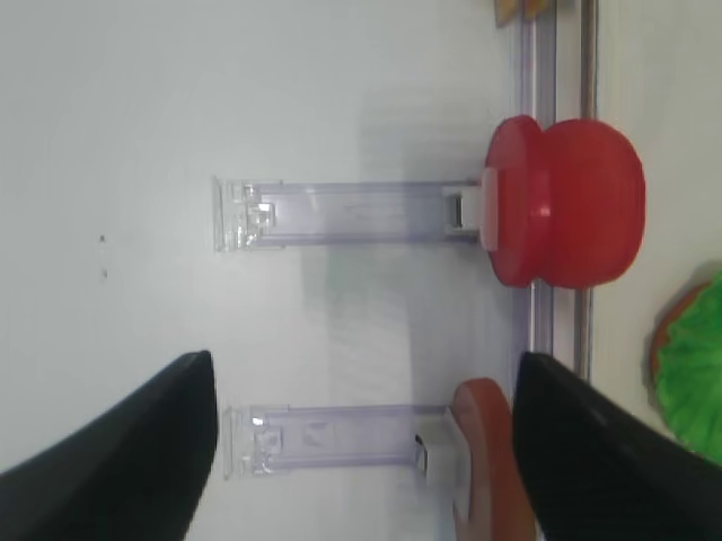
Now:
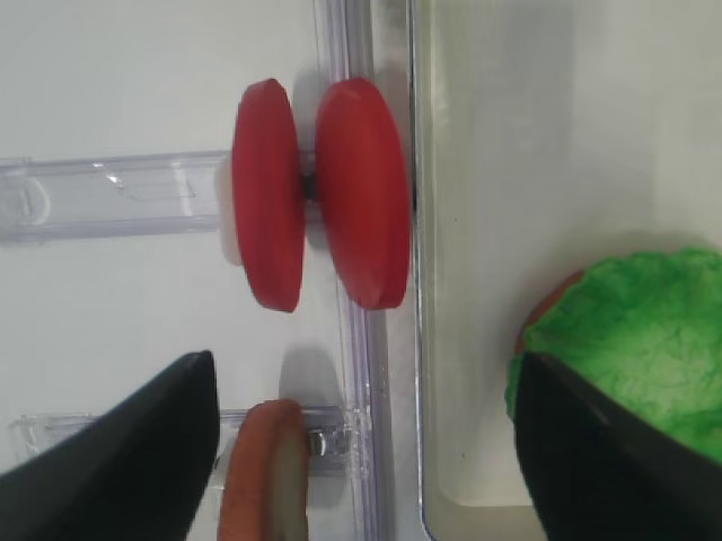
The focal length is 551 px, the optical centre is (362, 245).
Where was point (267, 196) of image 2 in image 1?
[543, 187]
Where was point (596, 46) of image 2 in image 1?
[705, 117]
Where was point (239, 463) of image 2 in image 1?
[488, 406]
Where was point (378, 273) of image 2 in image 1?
[616, 245]
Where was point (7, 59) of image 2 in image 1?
[277, 105]
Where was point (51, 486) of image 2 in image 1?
on the gripper
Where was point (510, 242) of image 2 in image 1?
[645, 259]
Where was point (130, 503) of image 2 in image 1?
on the gripper
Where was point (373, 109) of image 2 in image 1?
[609, 133]
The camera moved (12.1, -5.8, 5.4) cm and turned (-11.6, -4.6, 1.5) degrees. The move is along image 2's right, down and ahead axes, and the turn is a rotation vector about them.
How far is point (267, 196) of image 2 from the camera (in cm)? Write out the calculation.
In image 1: (543, 187)
Lens distortion: small
Corrected for the turn = (543, 187) rotated by (11.6, 4.6, -1.5) degrees = (600, 61)
Shift in x = 600 - 267 = 333 px
Pixels from centre = 600 - 362 = 238 px
Depth = (focal length * move right - pixels from centre * move ahead) / shift = (551 * 12.1 - 238 * 5.4) / 333 = (6667.1 - 1285.2) / 333 = 5381.9 / 333 = 16.2 cm
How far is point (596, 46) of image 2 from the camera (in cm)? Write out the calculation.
In image 1: (705, 117)
Lens distortion: small
Corrected for the turn = (705, 117) rotated by (11.6, 4.6, -1.5) degrees = (794, -31)
Shift in x = 794 - 596 = 198 px
Pixels from centre = 794 - 362 = 432 px
Depth = (focal length * move right - pixels from centre * move ahead) / shift = (551 * 12.1 - 432 * 5.4) / 198 = (6667.1 - 2332.8) / 198 = 4334.3 / 198 = 21.9 cm
